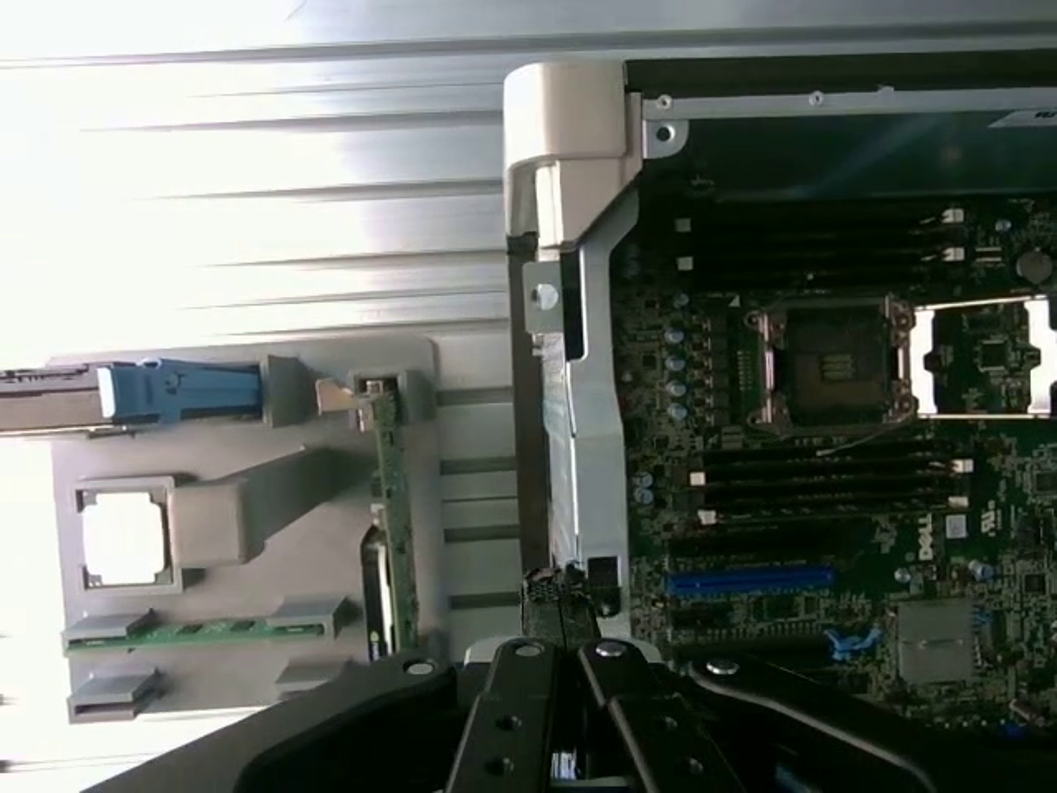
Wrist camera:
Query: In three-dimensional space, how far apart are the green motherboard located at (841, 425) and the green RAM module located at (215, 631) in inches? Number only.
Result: 14
